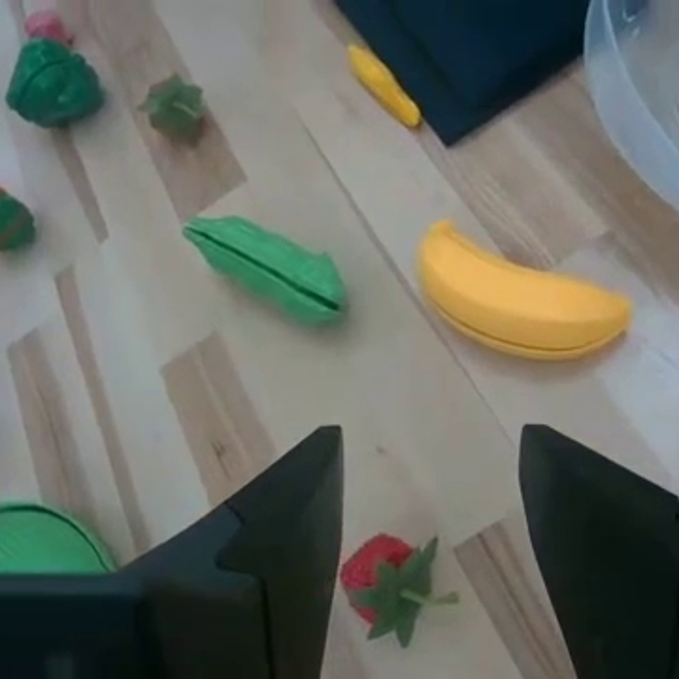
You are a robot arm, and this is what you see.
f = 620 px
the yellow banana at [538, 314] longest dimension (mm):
83
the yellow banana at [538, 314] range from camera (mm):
240
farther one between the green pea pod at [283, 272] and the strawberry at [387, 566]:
green pea pod
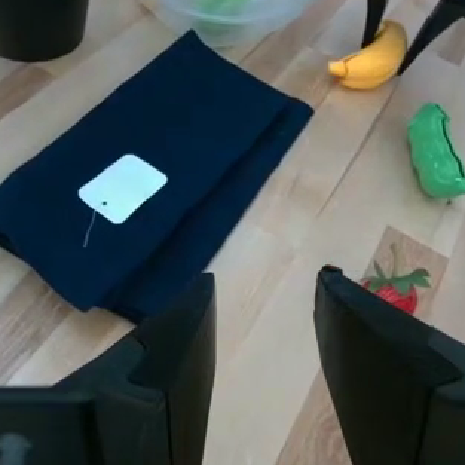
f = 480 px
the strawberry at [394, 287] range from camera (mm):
269
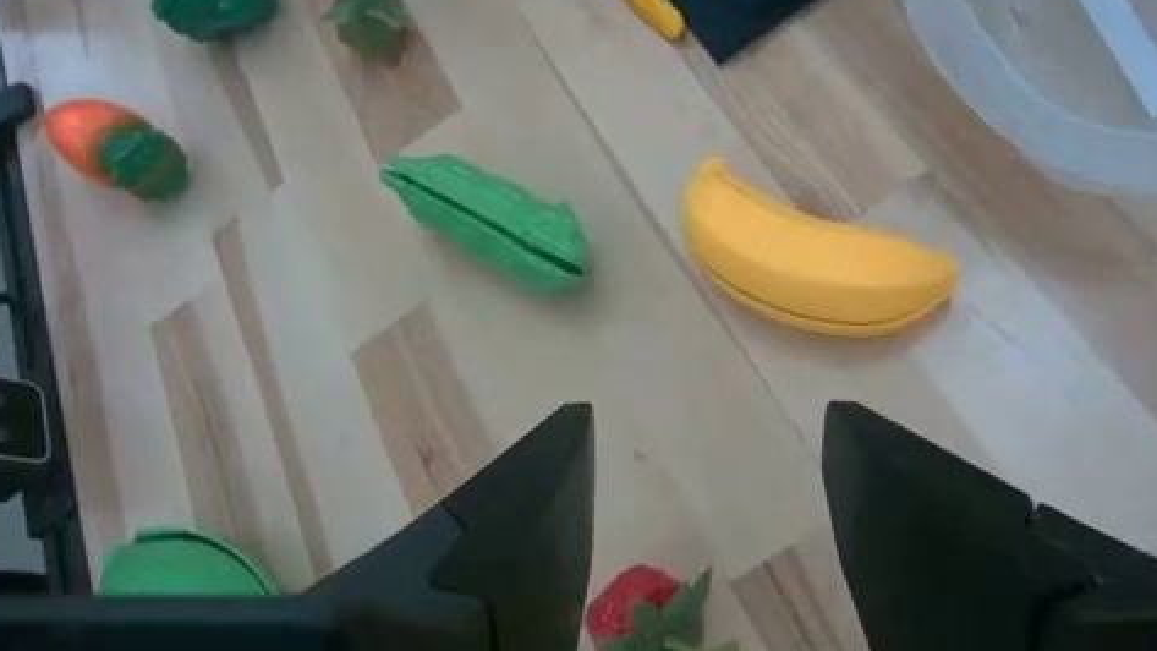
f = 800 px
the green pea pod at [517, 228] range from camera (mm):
287
